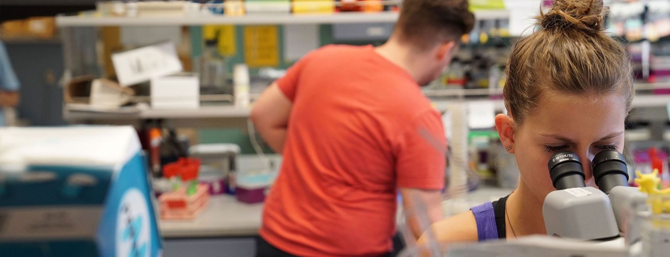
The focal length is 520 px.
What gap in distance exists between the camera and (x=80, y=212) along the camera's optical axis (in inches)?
21.8

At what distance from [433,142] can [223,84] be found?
6.48 ft

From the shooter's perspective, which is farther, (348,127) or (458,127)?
(458,127)

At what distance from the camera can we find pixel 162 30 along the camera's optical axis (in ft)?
9.42

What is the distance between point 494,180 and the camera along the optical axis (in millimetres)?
1867

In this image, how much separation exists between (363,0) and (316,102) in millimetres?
1031

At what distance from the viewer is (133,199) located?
0.63 meters

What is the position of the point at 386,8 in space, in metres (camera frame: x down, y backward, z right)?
(-0.58, -2.51, 0.25)

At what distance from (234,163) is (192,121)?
0.30 m

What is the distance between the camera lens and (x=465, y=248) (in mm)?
372

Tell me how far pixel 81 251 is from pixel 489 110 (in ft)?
6.82

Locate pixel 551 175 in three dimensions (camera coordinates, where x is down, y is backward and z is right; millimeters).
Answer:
(50, -561, 232)

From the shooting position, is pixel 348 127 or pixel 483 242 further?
pixel 348 127

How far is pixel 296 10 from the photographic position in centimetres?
243

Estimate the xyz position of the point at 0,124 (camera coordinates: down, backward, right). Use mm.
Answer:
(-26, -3457, -2216)

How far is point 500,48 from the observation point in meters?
2.60

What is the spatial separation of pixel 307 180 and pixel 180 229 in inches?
29.4

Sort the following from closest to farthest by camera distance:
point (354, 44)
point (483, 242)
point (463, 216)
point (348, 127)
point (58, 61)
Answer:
point (483, 242), point (463, 216), point (348, 127), point (354, 44), point (58, 61)

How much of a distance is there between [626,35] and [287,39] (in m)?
1.65

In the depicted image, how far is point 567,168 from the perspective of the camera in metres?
0.54

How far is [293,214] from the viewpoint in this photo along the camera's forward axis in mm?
1607

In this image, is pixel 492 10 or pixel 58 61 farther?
pixel 58 61

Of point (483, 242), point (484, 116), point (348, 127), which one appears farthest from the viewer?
point (484, 116)
